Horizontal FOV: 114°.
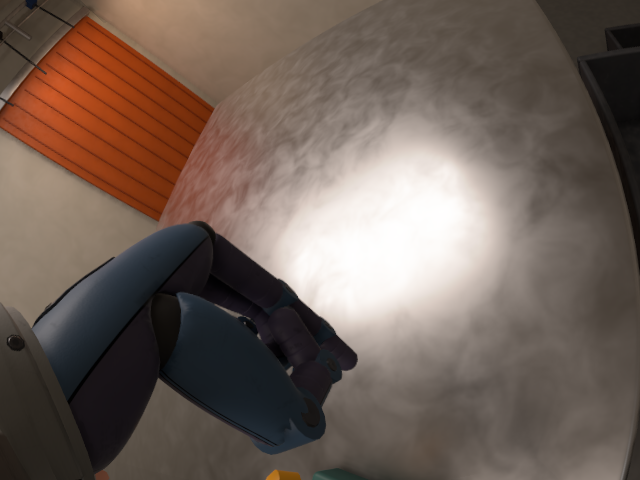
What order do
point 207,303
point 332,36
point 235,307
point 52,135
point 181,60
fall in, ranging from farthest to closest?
point 181,60
point 52,135
point 332,36
point 235,307
point 207,303

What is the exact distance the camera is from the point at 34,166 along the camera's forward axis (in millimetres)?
2330

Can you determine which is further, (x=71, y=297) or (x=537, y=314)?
(x=537, y=314)

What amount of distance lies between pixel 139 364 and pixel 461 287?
0.915ft

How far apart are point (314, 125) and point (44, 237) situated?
3.33 metres

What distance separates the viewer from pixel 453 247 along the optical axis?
0.30m

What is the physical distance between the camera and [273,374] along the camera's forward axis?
0.09 metres

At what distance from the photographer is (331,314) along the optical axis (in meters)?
0.37

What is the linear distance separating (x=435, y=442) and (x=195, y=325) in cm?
25.0

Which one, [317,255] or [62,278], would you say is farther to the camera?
[62,278]

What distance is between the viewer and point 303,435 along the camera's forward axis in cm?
8.9

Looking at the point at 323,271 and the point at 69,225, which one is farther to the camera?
the point at 69,225

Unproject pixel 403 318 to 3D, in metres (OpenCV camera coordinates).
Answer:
(0.083, 0.078, 0.306)

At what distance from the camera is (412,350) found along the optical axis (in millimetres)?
284

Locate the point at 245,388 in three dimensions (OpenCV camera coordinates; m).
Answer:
(-0.021, 0.042, 0.082)

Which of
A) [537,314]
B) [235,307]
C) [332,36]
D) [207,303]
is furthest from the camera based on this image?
[332,36]

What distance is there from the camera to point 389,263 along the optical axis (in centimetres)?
34.7

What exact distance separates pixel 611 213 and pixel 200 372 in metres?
0.32

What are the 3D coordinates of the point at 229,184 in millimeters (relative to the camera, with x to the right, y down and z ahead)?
(-215, -132, 736)

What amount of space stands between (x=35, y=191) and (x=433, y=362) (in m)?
3.71

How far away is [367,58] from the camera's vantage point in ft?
1.93

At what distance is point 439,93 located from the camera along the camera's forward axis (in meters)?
0.41

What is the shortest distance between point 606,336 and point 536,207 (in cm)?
13.8
